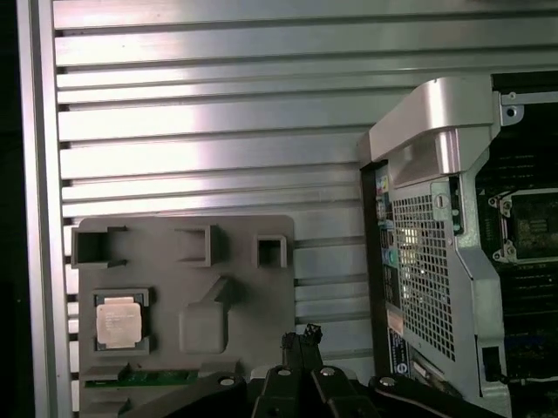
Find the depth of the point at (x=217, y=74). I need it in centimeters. 36.5 cm
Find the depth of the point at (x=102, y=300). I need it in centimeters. 33.7 cm
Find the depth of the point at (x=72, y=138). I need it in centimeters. 35.8 cm
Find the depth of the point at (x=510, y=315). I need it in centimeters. 34.7 cm
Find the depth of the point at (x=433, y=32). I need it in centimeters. 37.3 cm
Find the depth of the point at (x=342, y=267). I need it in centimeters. 36.4 cm
